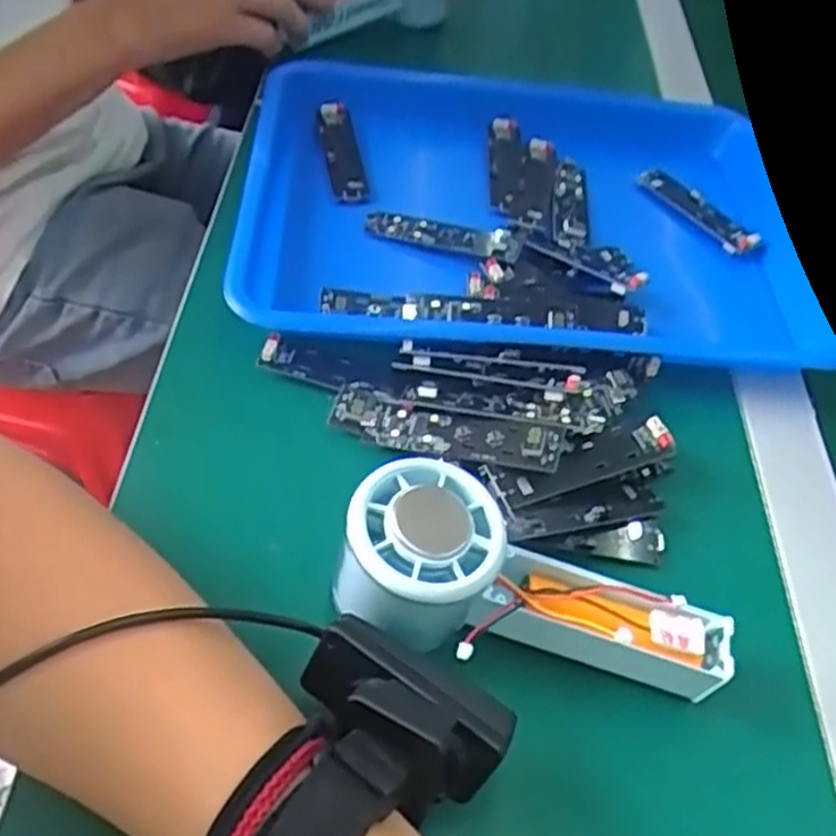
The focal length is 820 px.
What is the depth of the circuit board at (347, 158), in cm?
53.8
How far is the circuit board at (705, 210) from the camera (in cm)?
53.9
